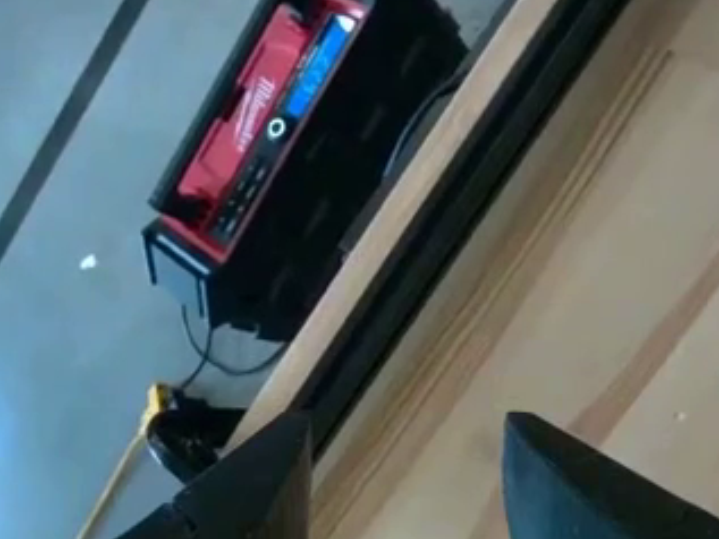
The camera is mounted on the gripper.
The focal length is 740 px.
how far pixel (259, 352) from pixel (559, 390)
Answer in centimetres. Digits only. 111.9
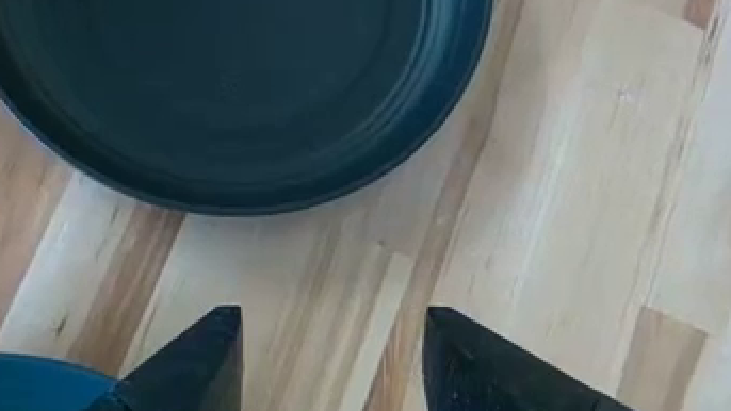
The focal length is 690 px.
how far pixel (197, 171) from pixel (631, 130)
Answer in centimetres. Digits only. 18.5
